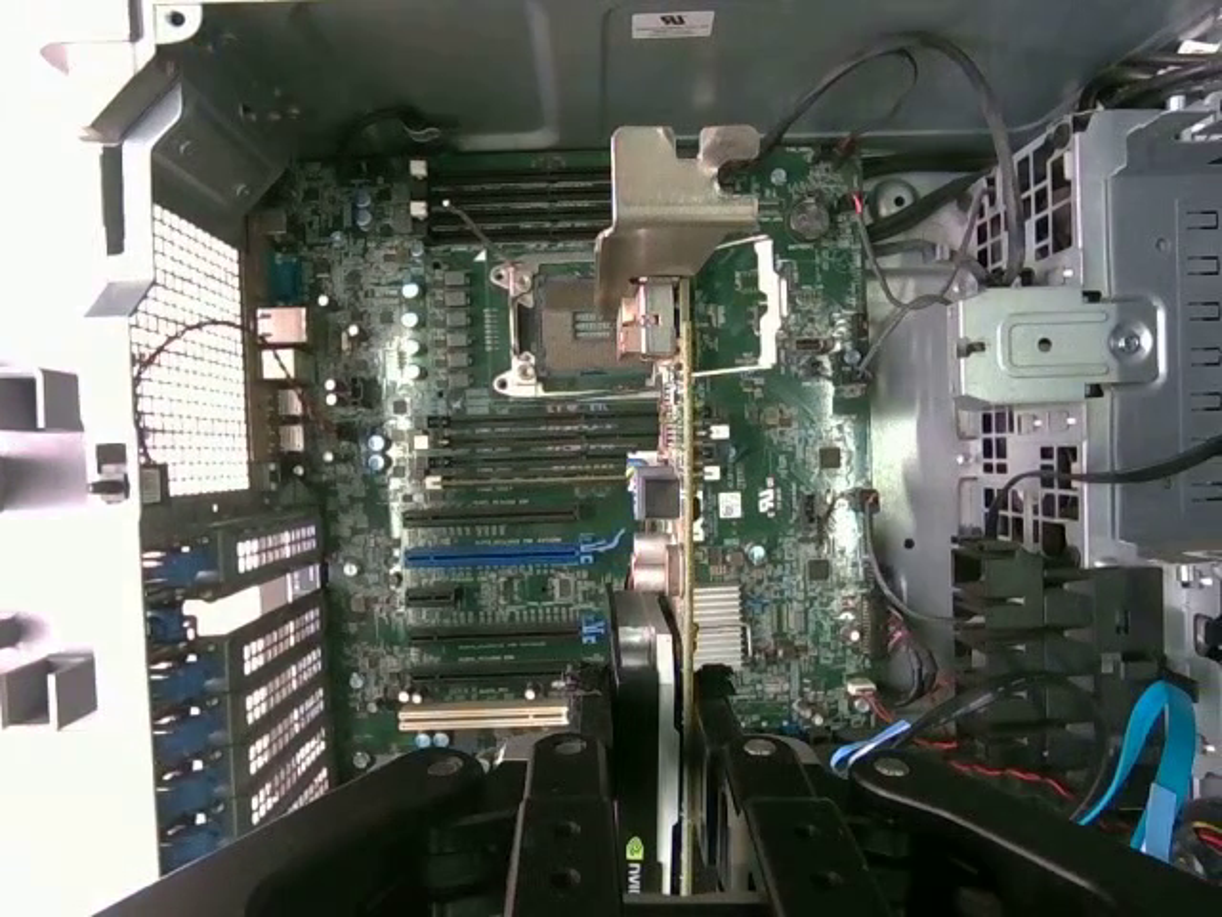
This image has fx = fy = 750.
Input: Is the width of the silver metal bracket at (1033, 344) under 7cm? Answer yes or no.
Output: yes
Input: What is the camera-frame offset (left/right, up/down, forward/back) of the motherboard at (478, 434) relative to the silver metal bracket at (1033, 344)? Measure in centimeters. Positive means right and up and forward.
Output: -24.5, -3.4, 7.4
